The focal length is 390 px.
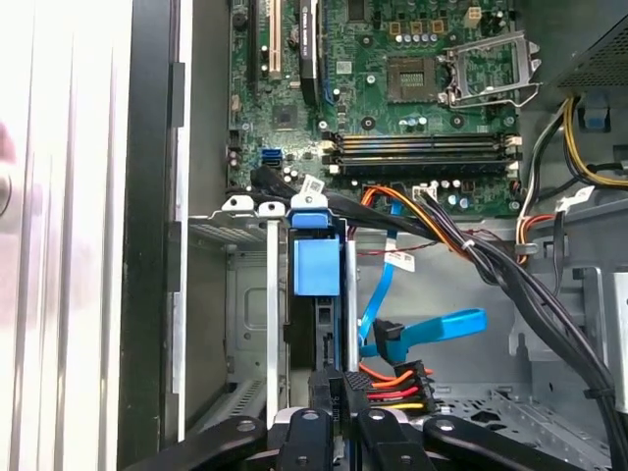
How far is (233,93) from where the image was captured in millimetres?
339

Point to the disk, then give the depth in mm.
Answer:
(320, 329), 185 mm

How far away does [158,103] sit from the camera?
176mm

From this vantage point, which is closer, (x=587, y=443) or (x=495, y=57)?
(x=587, y=443)

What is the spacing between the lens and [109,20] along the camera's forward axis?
1.232ft

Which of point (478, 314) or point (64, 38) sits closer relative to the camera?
point (478, 314)

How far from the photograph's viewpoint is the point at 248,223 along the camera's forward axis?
0.695 feet

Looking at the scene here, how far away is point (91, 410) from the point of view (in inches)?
13.44

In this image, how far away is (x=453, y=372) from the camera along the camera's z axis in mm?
327

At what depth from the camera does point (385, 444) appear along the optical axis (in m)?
0.096

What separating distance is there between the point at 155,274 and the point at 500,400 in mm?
276

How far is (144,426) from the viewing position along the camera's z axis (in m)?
0.163

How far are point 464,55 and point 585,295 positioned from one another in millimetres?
222

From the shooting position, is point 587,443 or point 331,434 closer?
point 331,434

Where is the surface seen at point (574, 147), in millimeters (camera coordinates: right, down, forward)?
(200, -70, 293)

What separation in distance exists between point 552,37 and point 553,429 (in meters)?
0.274

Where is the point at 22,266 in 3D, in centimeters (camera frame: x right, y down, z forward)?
(-26.8, 2.4, 35.6)

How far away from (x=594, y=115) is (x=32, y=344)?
53.6cm
